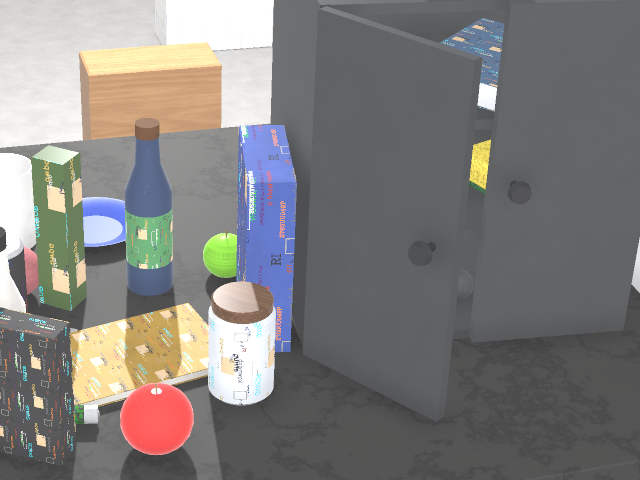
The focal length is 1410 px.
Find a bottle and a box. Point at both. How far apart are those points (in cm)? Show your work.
Bottle: pixel (148, 216), depth: about 176.5 cm
Box: pixel (59, 227), depth: about 172.7 cm
Gap across the image: about 10.5 cm
Depth gap = 176.5 - 172.7 = 3.8 cm
Distance = sqrt(gap across the image^2 + depth gap^2) = sqrt(10.5^2 + 3.8^2) = 11.2 cm
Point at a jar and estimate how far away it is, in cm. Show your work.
Position in the image: (241, 343)
Opposite edges: (242, 282), (242, 404)
Span in pixels = 404 - 282 = 122 px
True span: about 14.0 cm
Depth = focal length * true span / span in pixels = 1410 * 14.0 / 122 = 161.8 cm
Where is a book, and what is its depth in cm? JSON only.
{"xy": [138, 354], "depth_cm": 168.7}
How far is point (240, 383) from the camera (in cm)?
160.3
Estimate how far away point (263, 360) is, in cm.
160.0
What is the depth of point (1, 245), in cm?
148.2
